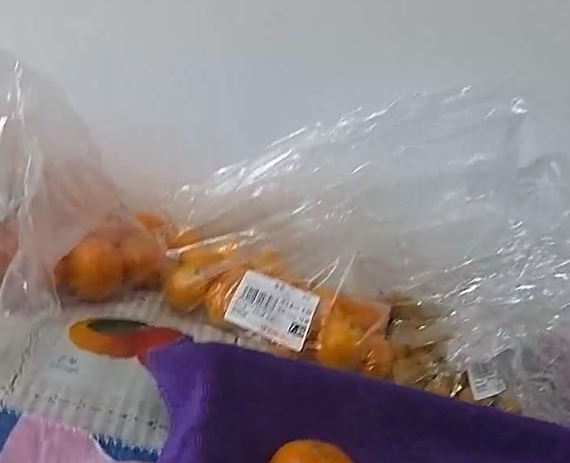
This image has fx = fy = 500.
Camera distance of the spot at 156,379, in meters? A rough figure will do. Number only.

0.24

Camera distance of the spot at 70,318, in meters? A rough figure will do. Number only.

0.28

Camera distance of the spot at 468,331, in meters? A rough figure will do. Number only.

0.32

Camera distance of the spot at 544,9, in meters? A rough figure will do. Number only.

0.36

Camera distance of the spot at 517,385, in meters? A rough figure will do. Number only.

0.31

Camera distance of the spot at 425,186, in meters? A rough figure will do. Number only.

0.35

